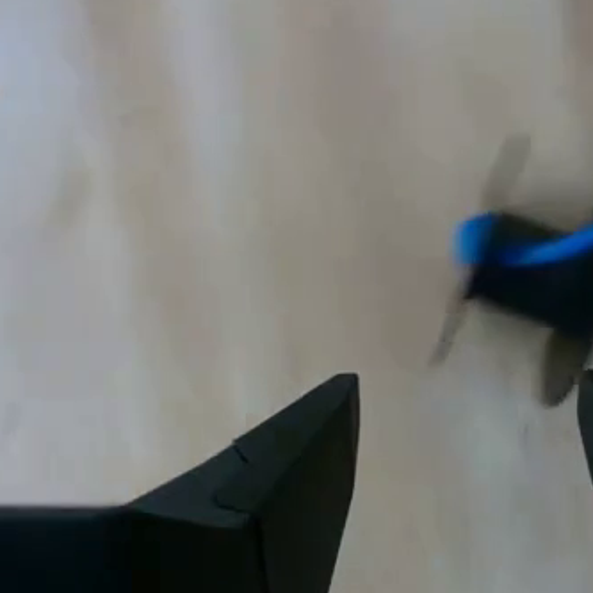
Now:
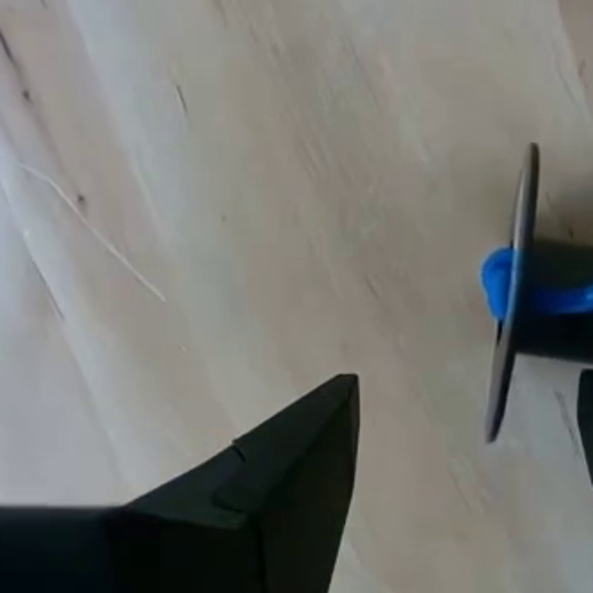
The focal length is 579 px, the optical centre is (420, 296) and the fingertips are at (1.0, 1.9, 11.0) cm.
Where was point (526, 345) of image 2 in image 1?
[481, 292]
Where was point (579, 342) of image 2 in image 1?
[521, 295]
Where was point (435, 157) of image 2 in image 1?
[442, 137]
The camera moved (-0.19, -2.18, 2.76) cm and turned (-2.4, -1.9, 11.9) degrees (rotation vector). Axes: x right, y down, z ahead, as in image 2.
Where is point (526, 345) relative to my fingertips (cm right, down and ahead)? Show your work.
Match in image 1: (481, 292)
Lens distortion: small
Without the rotation = (481, 292) rotated by (2.4, 1.9, -11.9) degrees = (496, 253)
Parallax in y = 253 - 345 = -92 px
Pixels from centre = 253 - 296 = -43 px
Depth = (focal length * move down - pixels from centre * move ahead) / parallax = (579 * (-2.18) - (-43) * 2.76) / (-92) = (-1262.22 - (-118.68)) / (-92) = -1143.54 / (-92) = 12.4 cm
Right of the camera = (x - centre x) * depth / focal length = (526 - 420) * 12.4 / 579 = 2.3 cm
Down from the camera = (y - centre y) * depth / focal length = (345 - 296) * 12.4 / 579 = 1.0 cm
From the fingertips = (right, down, depth) - fingertips = (2.3, 1.0, 12.4) - (1.0, 1.9, 11.0) = (1.3, -0.9, 1.4) cm
Between the fingers? no
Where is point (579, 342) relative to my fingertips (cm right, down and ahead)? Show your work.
Match in image 1: (521, 295)
Lens distortion: small
Without the rotation = (521, 295) rotated by (2.4, 1.9, -11.9) degrees = (536, 248)
Parallax in y = 248 - 342 = -94 px
Pixels from centre = 248 - 296 = -48 px
Depth = (focal length * move down - pixels from centre * move ahead) / parallax = (579 * (-2.18) - (-48) * 2.76) / (-94) = (-1262.22 - (-132.48)) / (-94) = -1129.74 / (-94) = 12.0 cm
Right of the camera = (x - centre x) * depth / focal length = (579 - 420) * 12.0 / 579 = 3.3 cm
Down from the camera = (y - centre y) * depth / focal length = (342 - 296) * 12.0 / 579 = 1.0 cm
From the fingertips = (right, down, depth) - fingertips = (3.3, 1.0, 12.0) - (1.0, 1.9, 11.0) = (2.3, -0.9, 1.0) cm
Between the fingers? maybe
